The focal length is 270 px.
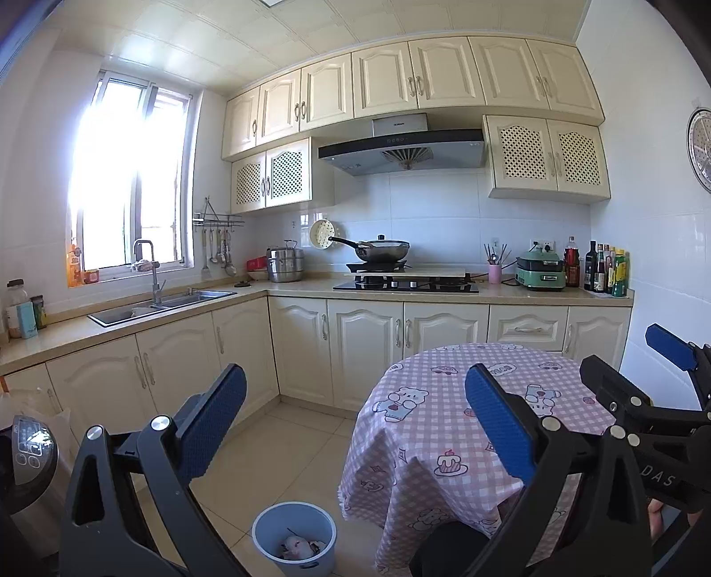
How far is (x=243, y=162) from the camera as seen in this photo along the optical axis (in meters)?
1.872

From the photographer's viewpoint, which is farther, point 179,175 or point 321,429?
point 179,175

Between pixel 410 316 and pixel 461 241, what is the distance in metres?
0.724

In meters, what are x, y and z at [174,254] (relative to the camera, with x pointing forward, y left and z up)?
(1.687, 1.319, 0.255)

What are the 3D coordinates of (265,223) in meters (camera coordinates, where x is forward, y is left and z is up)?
(2.233, 0.772, 0.564)

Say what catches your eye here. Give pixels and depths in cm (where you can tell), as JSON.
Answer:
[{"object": "table", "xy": [445, 444], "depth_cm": 37.6}, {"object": "rice cooker", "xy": [27, 462]}, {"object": "trash bin", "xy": [294, 537]}]

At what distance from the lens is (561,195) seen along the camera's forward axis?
1207 mm

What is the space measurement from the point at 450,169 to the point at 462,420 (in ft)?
5.404

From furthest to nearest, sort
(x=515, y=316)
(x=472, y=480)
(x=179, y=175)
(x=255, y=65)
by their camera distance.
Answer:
1. (x=179, y=175)
2. (x=255, y=65)
3. (x=515, y=316)
4. (x=472, y=480)

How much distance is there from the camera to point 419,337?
129.5 cm

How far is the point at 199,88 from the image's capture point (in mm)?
1469

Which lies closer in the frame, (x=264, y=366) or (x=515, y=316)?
(x=515, y=316)

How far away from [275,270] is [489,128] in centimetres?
168.0

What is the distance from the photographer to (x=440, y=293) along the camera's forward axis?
4.106 ft

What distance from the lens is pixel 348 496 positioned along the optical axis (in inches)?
21.71

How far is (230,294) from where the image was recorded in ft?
4.647

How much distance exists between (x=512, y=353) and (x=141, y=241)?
71.47 inches

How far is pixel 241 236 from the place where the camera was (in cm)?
208.5
